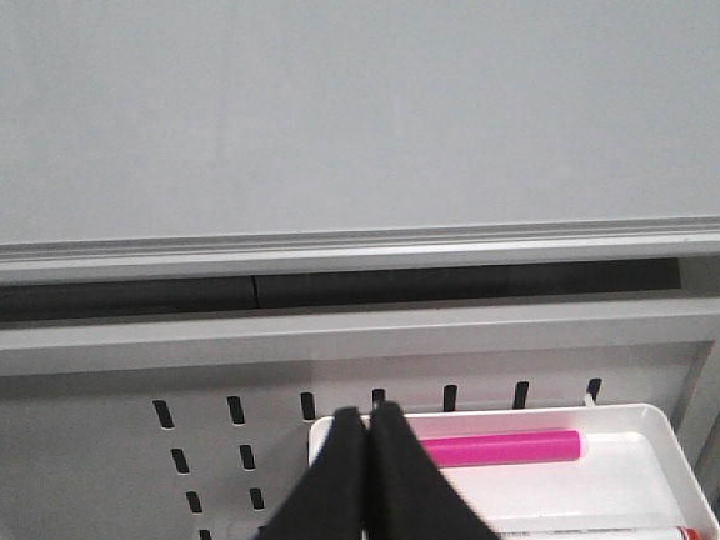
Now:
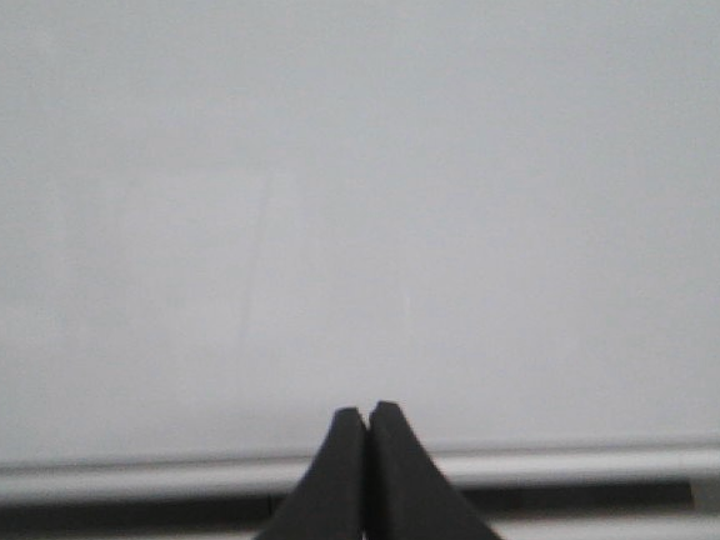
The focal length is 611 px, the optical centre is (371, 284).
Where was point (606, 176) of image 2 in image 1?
out of view
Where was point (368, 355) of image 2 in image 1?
[352, 137]
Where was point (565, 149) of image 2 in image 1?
out of view
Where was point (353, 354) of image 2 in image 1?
[335, 135]
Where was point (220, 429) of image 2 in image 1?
[193, 222]
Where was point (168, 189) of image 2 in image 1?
out of view
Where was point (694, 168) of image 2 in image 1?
out of view
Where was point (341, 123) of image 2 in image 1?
out of view
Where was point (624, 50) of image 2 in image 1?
out of view
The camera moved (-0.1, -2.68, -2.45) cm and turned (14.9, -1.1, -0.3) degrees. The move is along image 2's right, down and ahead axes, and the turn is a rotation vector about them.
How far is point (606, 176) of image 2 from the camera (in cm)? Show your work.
Same point in image 1: out of view, so can't triangulate
Depth by eye ≈ 25.8 cm
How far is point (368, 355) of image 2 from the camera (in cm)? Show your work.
Same point in image 1: (352, 137)
Lens distortion: small
Without the rotation = (352, 137) rotated by (-14.9, 1.1, 0.3) degrees = (365, 299)
Disparity in y = 299 - 355 = -56 px
Pixels from centre = 299 - 284 = 15 px
Depth = (focal length × move down - pixels from centre × move ahead) / disparity = (611 × (-2.68) - 15 × (-2.45)) / (-56) = (-1637.48 - (-36.75)) / (-56) = -1600.73 / (-56) = 28.6 cm
